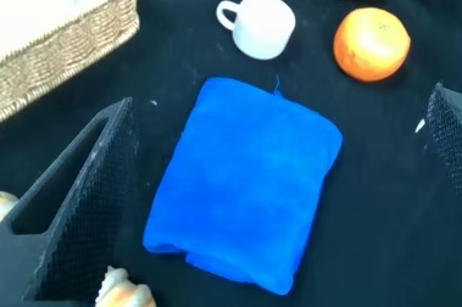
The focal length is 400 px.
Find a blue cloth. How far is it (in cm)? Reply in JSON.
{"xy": [235, 204], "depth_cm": 27.4}
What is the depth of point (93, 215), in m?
0.09
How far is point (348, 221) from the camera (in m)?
0.33
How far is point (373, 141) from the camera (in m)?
0.38
